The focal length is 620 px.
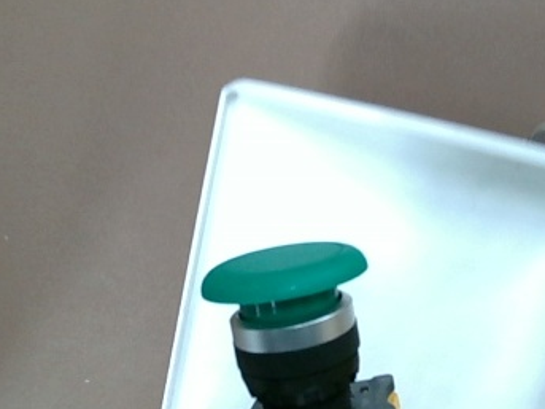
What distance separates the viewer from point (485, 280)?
0.276m

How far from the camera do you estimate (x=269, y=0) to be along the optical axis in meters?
0.325

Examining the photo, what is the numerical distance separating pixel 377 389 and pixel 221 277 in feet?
0.159

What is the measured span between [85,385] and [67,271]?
69 millimetres

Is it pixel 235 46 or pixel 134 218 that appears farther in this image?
pixel 134 218

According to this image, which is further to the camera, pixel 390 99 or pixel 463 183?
pixel 390 99

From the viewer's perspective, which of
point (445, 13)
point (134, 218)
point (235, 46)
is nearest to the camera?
point (445, 13)

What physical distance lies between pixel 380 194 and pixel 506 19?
0.390 feet

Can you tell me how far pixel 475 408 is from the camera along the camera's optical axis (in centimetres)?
28.5

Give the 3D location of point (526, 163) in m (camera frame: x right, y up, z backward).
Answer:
(0.113, 0.019, -0.262)

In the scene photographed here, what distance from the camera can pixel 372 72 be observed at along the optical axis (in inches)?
12.71

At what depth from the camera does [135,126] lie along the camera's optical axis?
0.349 m

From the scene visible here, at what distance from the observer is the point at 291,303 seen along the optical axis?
5.59 inches

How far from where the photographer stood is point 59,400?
1.237ft

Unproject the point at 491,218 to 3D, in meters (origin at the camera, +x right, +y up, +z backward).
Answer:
(0.100, -0.006, -0.270)

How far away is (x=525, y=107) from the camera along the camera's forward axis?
0.313m

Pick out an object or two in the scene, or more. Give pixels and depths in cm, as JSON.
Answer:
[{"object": "drawer", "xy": [482, 252], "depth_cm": 27.4}]

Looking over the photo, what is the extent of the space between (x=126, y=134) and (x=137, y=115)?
12 mm
